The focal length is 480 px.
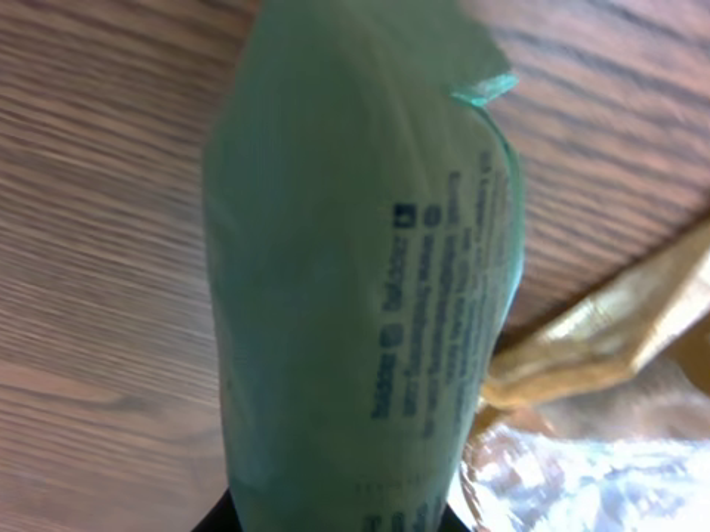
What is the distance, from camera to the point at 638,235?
124mm

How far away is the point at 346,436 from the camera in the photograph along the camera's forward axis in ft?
0.22

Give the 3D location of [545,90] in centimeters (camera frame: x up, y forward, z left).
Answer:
(3.8, 10.6, -4.1)

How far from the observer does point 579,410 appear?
0.15 m

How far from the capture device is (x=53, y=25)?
0.346 feet

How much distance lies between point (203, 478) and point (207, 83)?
0.17 metres

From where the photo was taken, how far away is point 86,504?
0.23m

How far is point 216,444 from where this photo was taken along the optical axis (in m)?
0.19

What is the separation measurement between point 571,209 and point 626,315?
3.8cm

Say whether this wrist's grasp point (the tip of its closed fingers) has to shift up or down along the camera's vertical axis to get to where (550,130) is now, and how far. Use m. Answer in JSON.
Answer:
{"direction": "up", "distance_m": 0.065}

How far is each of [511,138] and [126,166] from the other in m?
0.10

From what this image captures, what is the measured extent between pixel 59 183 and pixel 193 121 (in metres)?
0.04

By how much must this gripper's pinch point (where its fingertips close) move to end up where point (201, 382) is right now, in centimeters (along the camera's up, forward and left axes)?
(-0.7, 7.3, 4.9)

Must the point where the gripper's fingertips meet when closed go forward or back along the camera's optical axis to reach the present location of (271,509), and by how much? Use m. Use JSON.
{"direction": "back", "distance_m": 0.036}

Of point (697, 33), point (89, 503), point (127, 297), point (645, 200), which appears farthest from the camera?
point (89, 503)

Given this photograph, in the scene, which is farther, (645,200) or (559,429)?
(559,429)

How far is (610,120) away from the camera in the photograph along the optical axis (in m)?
0.11

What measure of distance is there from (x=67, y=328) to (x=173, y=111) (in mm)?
92

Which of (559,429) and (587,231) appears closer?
(587,231)

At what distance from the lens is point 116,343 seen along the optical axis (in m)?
0.16

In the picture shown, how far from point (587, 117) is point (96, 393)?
7.25 inches

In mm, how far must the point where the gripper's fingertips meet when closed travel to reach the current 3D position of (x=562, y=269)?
78

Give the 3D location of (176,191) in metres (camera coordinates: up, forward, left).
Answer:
(0.020, 0.127, 0.048)

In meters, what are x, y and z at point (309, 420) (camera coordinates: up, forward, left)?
(-0.022, 0.068, 0.006)

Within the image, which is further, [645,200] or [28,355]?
[28,355]

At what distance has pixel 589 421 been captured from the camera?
6.17 inches

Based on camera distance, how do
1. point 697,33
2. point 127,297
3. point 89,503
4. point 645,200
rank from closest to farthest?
point 697,33 < point 645,200 < point 127,297 < point 89,503
